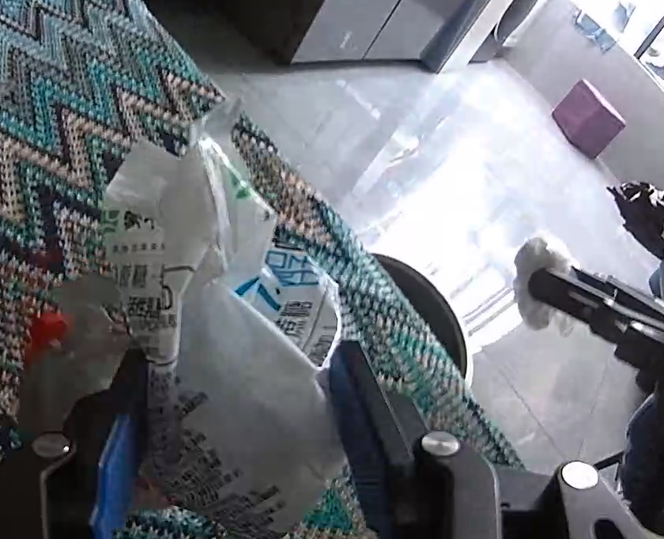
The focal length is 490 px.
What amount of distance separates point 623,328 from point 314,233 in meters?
0.185

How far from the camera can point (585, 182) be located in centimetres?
237.5

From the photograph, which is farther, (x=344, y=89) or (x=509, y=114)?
(x=509, y=114)

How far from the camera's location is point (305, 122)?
1.245 metres

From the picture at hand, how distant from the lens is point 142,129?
0.265 metres

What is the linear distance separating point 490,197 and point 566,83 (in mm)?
1968

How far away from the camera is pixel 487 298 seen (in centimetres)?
122.6

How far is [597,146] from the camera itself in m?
2.696

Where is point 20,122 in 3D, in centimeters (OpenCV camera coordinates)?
(-17.1, -8.0, 22.0)

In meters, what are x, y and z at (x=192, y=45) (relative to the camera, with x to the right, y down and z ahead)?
(-0.372, -0.621, 1.200)

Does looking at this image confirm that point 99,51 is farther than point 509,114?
No

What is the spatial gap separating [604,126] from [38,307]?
3128 millimetres

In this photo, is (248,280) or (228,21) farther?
(228,21)

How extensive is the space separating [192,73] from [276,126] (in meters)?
0.878

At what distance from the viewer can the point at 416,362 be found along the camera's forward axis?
273 mm

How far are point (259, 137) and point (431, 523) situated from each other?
286mm

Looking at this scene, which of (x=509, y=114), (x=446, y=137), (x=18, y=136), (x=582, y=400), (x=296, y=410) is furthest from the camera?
(x=509, y=114)

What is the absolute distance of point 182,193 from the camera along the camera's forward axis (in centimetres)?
9.6

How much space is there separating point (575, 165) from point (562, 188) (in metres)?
0.487

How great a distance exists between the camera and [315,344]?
126 millimetres

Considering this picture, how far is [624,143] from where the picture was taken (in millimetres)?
2790

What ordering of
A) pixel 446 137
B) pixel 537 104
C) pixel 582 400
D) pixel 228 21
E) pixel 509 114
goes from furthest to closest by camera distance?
1. pixel 537 104
2. pixel 509 114
3. pixel 446 137
4. pixel 228 21
5. pixel 582 400

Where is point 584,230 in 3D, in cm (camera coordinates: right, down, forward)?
(112.0, -14.5, 192.4)
